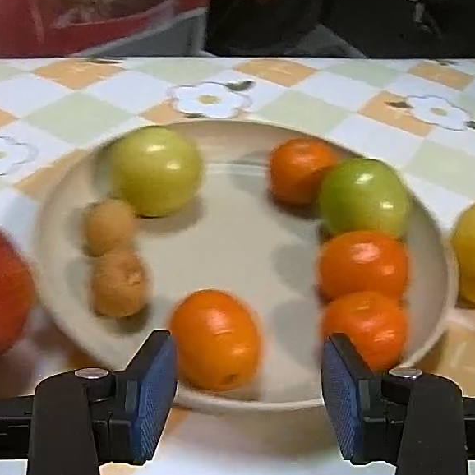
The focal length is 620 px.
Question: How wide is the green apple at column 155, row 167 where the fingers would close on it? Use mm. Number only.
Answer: 47

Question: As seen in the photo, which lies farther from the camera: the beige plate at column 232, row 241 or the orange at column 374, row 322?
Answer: beige plate

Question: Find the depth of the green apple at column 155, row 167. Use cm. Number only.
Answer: 30.0

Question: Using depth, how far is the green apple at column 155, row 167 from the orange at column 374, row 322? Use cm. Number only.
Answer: 13.0

